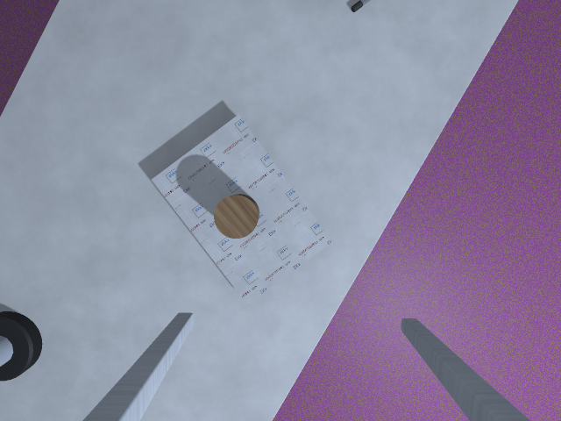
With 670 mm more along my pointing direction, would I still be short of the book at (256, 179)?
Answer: No.
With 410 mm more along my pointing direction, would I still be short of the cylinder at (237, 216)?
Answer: No.
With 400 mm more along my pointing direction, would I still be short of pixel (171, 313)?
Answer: No.
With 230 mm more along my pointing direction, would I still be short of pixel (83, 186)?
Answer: Yes.
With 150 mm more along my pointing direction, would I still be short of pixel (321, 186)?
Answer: Yes.
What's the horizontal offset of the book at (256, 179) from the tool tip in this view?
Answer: Left: 1.5 in.
